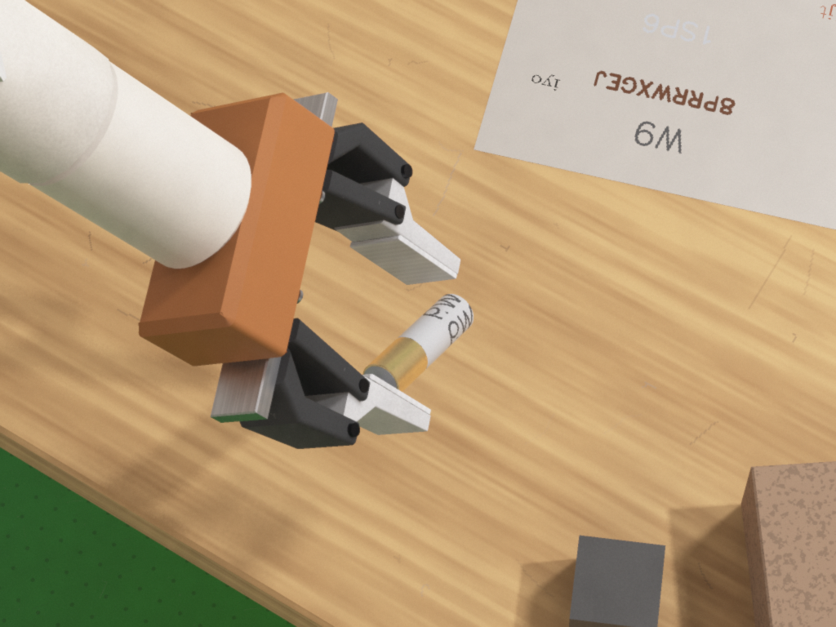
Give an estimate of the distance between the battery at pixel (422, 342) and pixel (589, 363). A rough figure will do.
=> 129 millimeters.
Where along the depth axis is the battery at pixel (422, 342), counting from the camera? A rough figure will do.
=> 749 millimeters.
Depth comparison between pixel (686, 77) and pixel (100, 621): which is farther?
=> Pixel (100, 621).
